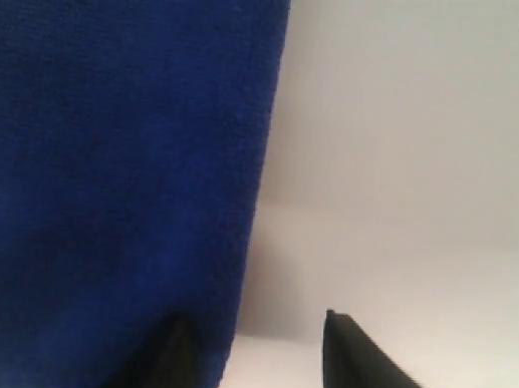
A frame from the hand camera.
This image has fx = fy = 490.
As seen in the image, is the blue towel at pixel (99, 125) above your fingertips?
Yes.
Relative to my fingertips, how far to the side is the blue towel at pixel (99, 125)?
3.6 cm to the left.
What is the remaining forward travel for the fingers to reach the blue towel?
1.0 cm.
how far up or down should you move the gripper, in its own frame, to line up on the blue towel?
5.2 cm up.
